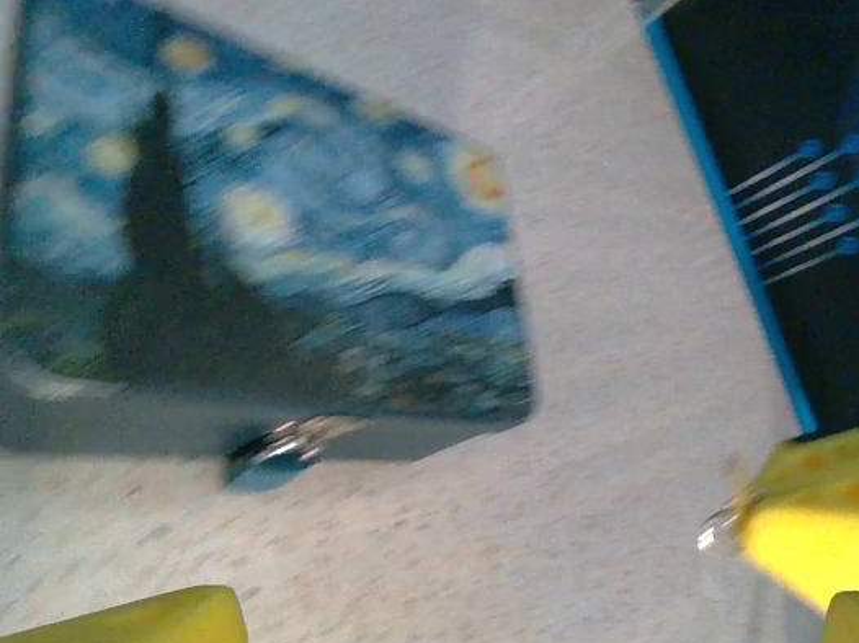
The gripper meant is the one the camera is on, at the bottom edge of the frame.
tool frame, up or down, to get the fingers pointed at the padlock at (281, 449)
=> In the gripper's frame, the vertical direction toward the padlock at (281, 449) is down.
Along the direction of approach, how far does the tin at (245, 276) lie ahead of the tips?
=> The tin at (245, 276): 11.3 cm.
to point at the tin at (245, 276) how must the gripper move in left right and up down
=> I'd say 8.5 cm to the left and 1.8 cm up.
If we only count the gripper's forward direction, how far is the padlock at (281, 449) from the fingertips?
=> About 11.4 cm.
